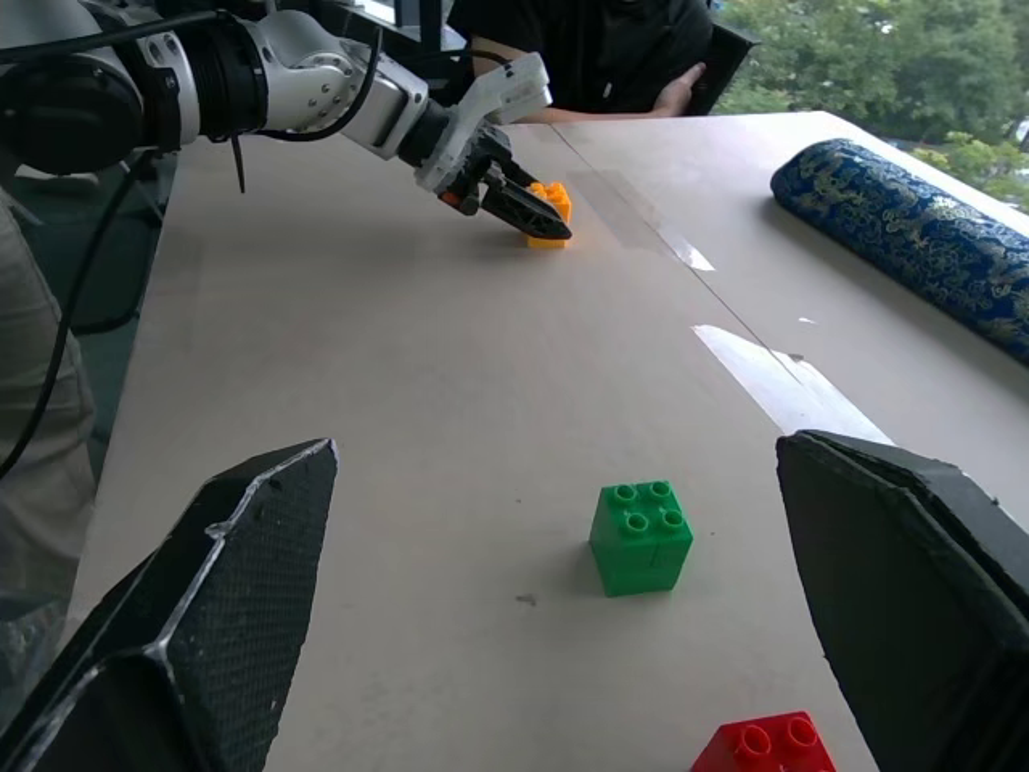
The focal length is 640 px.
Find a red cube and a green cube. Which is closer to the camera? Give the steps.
Red cube: at (777, 743), depth: about 19.2 cm
Green cube: at (640, 537), depth: about 25.6 cm
Depths: 19.2 < 25.6
Closer: red cube
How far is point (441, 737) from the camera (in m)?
0.227
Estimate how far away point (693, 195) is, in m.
0.615
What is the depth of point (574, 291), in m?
0.462
